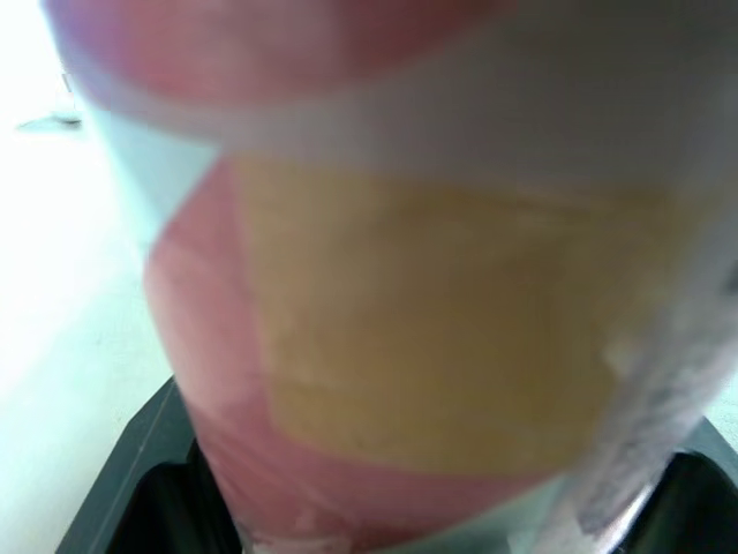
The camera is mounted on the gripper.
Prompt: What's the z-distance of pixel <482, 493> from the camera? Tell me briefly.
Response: Approximately 4.4 centimetres.

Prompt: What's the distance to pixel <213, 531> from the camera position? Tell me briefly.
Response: Approximately 6.5 centimetres.

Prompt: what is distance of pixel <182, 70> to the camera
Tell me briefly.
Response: Close to 5.4 centimetres.

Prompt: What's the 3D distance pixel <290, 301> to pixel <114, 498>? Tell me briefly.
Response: 3.9 centimetres or so.

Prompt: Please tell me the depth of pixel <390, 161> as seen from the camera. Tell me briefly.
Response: Approximately 4.7 centimetres.

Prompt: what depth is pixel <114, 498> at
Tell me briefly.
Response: 5.9 centimetres from the camera.

